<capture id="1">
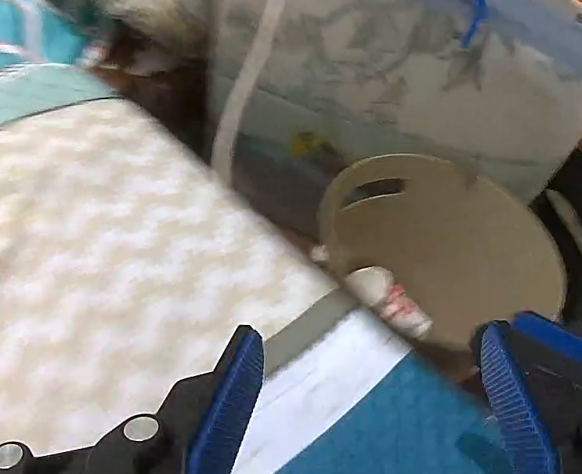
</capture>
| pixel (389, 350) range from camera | 27.2 cm |
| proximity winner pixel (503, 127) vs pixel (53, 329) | pixel (53, 329) |
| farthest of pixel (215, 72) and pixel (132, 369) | pixel (215, 72) |
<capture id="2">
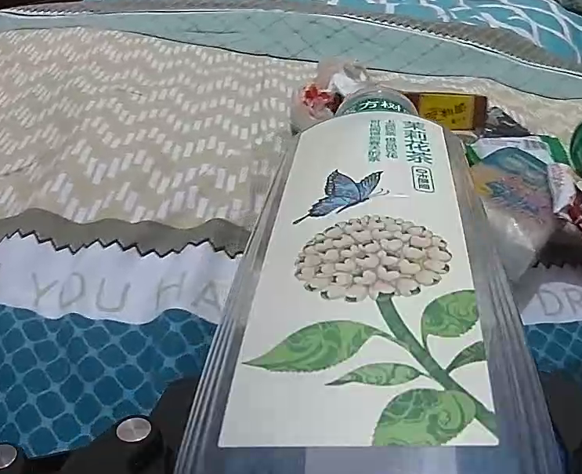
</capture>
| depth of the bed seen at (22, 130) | 30.5 cm |
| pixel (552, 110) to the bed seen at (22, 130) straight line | 49.8 cm |
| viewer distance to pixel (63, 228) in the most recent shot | 23.4 cm |
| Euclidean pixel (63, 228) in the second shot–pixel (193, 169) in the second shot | 9.0 cm |
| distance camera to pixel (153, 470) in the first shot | 7.3 cm |
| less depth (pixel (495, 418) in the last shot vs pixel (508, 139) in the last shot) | pixel (495, 418) in the last shot |
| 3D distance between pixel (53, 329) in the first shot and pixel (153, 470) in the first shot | 21.1 cm |
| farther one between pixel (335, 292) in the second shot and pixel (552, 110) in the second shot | pixel (552, 110) in the second shot |
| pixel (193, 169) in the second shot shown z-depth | 28.9 cm |
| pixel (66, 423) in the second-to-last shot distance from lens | 21.4 cm |
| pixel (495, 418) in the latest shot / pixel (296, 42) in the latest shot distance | 48.1 cm |
